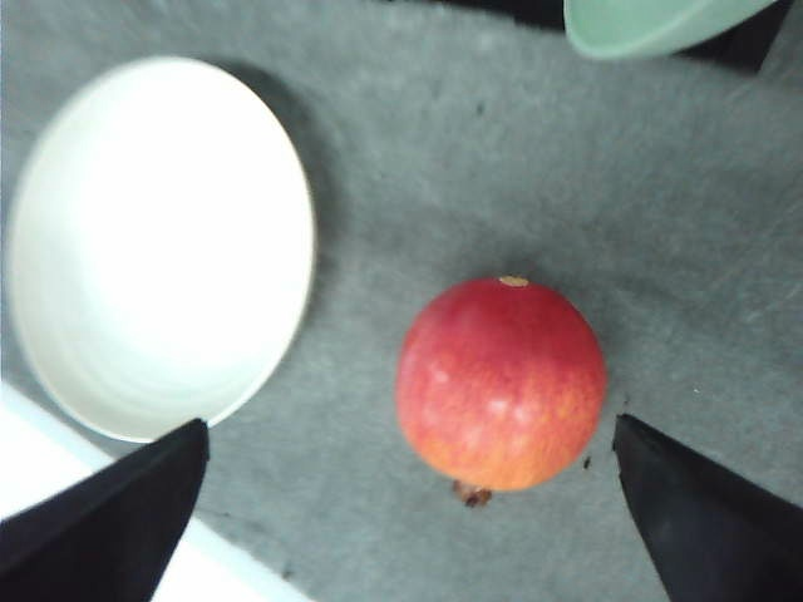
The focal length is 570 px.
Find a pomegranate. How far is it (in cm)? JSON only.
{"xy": [499, 381], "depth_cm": 18.5}
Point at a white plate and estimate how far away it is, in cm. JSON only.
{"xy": [163, 237], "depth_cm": 32.1}
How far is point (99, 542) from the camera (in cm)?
7.8
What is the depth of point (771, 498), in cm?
7.9
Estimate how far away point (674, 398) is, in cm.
23.4
